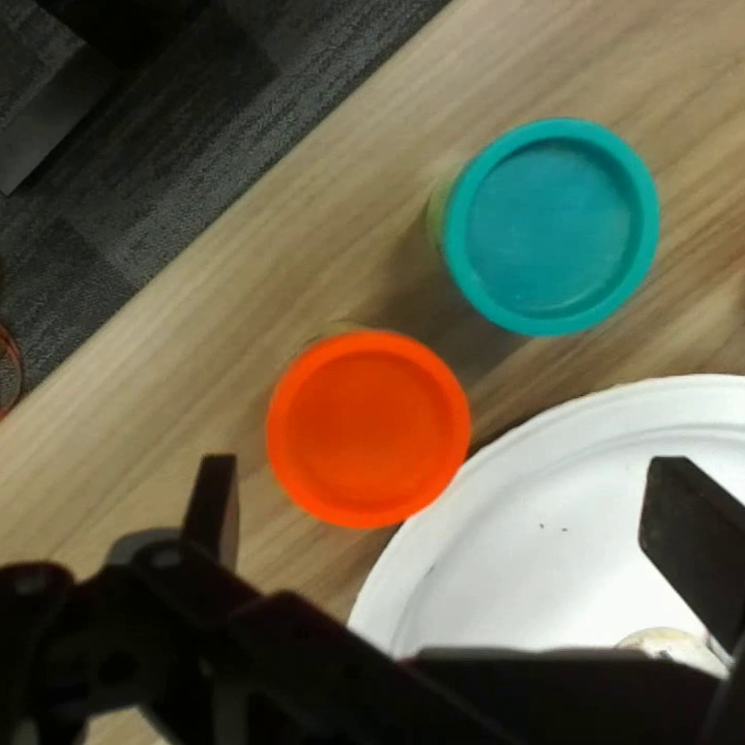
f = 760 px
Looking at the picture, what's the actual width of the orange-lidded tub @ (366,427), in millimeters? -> Roughly 51 millimeters
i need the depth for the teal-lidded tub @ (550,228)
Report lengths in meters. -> Roughly 0.184 meters
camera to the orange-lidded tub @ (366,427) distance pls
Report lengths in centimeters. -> Roughly 19.3 centimeters
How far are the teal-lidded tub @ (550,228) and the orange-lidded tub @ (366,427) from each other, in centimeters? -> Roughly 6.6 centimeters
